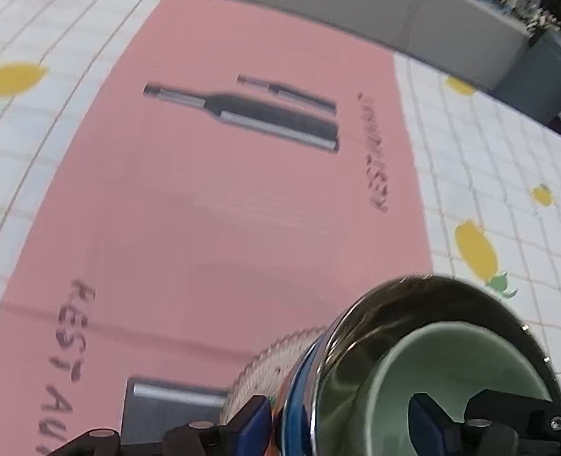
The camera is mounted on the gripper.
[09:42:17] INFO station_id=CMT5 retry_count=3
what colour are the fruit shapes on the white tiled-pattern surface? yellow
distance camera the spot at pixel column 60, row 116
Measure in centimetres. No need to be exact. 33
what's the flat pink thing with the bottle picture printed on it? it looks like a placemat.
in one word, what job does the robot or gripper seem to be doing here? stacking
Estimate the extra distance from the camera to the spot at pixel column 81, row 15 compared with the blue bowl at column 300, row 420. Measure in centimetres. No need to be exact. 30
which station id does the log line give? it's CMT5
